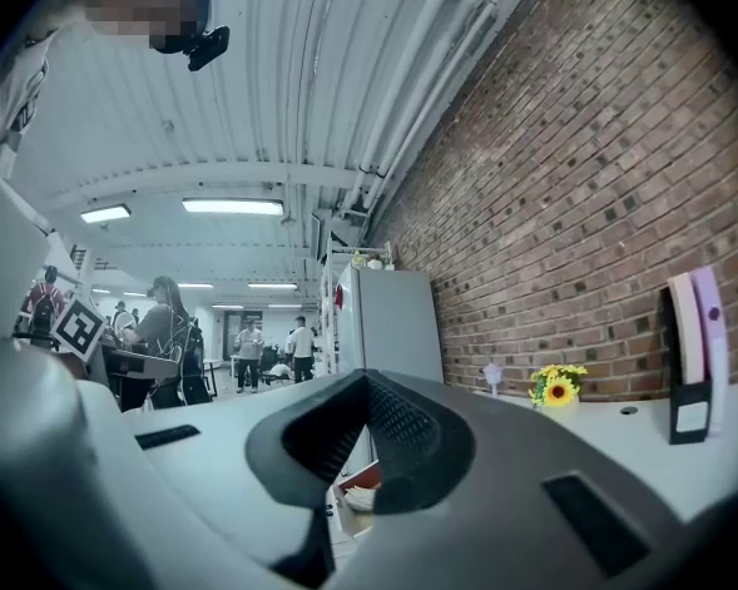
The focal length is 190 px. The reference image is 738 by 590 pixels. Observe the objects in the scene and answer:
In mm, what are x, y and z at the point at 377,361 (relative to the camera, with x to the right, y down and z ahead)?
(48, 361, 1007)

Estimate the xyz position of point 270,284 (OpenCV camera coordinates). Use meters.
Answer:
(-2.429, -0.221, 4.326)

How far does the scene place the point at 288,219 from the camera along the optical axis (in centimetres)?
216.7

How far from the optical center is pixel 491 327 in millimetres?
866

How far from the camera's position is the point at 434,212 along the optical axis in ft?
4.203

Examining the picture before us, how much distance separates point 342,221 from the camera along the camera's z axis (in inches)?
95.09

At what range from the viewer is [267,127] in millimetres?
1284

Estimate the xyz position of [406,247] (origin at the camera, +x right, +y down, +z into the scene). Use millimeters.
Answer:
(352, -441, 1711)

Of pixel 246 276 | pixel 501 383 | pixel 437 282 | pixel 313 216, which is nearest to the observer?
pixel 501 383

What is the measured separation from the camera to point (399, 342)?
1076 millimetres

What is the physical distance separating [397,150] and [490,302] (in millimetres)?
1384

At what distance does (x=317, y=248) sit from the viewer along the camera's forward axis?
3.236m

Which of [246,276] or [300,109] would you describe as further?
[246,276]

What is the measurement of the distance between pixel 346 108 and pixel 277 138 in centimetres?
76.4

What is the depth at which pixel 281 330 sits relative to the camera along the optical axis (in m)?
4.540

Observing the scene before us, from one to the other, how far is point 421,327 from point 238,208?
231.1 centimetres

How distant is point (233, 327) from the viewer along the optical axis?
4.257 metres

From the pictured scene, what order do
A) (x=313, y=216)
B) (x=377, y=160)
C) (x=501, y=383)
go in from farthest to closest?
1. (x=313, y=216)
2. (x=377, y=160)
3. (x=501, y=383)

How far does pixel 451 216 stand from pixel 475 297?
54.3 centimetres

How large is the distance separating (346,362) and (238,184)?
2.522m

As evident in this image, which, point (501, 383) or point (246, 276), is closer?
point (501, 383)

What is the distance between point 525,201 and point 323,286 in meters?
2.382
